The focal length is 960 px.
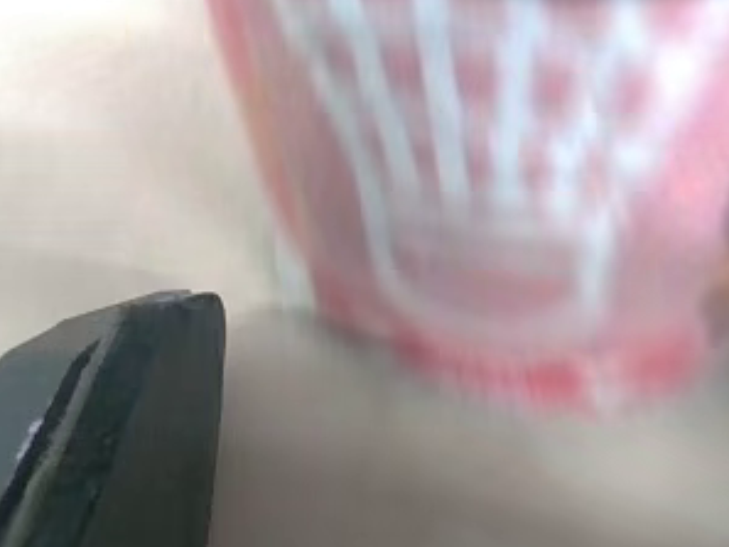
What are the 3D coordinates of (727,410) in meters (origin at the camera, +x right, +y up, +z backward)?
(0.037, -0.014, -0.095)

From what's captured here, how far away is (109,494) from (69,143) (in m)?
0.071

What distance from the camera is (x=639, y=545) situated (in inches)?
3.51

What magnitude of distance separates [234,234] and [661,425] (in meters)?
0.053

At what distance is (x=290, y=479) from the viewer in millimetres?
97

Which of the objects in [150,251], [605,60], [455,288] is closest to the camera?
[605,60]

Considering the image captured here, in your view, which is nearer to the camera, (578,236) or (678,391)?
(578,236)

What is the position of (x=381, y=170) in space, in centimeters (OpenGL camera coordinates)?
(0.1, 0.8, -7.5)

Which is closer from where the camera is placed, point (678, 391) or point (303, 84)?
point (303, 84)

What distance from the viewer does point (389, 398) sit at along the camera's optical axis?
0.099m

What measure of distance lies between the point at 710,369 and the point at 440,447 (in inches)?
1.14

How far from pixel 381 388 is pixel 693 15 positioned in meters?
0.053

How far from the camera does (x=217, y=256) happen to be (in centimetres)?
11.3

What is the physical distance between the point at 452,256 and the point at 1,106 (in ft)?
0.263

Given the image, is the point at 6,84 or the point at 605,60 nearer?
the point at 605,60

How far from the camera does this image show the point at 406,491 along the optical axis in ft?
0.310

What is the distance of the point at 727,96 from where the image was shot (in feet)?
0.215

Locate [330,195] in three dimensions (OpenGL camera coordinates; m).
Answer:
(-0.003, 0.007, -0.083)

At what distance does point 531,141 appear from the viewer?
0.067 metres

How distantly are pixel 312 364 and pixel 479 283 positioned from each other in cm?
2.8

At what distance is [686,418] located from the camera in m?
0.095

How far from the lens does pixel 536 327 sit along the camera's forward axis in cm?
8.4

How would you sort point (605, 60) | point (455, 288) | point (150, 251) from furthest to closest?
point (150, 251), point (455, 288), point (605, 60)
